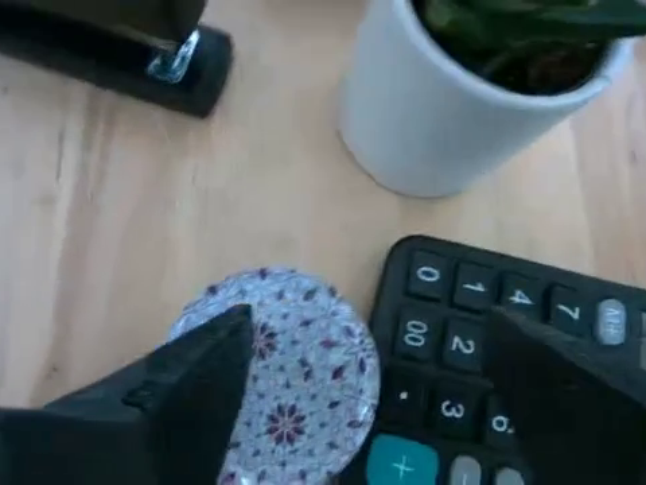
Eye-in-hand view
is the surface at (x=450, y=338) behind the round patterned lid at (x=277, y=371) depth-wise yes
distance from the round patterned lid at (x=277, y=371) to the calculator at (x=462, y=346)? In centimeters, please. roughly 6.6 centimeters
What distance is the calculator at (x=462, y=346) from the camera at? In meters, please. roughly 0.151 meters
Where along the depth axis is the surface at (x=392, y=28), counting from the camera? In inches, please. roughly 4.9 inches
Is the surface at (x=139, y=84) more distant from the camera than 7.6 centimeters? yes
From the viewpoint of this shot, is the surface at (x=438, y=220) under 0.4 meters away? yes
